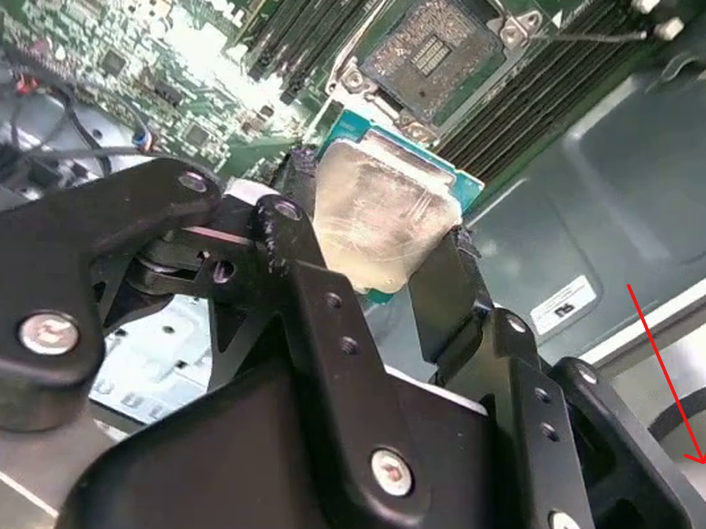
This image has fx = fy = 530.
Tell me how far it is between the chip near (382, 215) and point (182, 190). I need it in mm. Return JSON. {"result_mm": 62}
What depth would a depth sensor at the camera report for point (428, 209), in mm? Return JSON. {"result_mm": 145}
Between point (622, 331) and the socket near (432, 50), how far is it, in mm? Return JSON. {"result_mm": 168}
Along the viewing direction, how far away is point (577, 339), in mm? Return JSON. {"result_mm": 223}
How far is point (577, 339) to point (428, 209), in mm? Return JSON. {"result_mm": 117}
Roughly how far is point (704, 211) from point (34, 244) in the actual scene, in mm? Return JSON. {"result_mm": 232}
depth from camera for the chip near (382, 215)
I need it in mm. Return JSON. {"result_mm": 146}
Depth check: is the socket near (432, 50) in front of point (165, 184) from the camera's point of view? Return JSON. {"result": false}
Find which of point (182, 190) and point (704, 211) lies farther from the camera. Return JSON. {"result": "point (704, 211)"}
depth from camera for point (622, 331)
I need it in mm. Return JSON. {"result_mm": 197}
